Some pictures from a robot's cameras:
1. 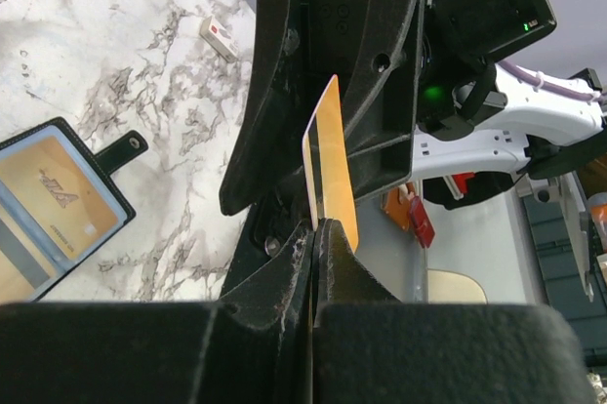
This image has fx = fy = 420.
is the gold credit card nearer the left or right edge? left
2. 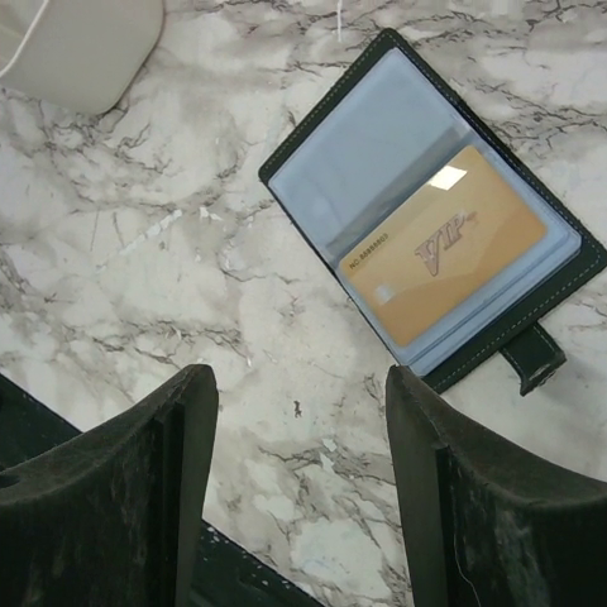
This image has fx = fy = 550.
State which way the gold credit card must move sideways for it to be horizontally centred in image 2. left
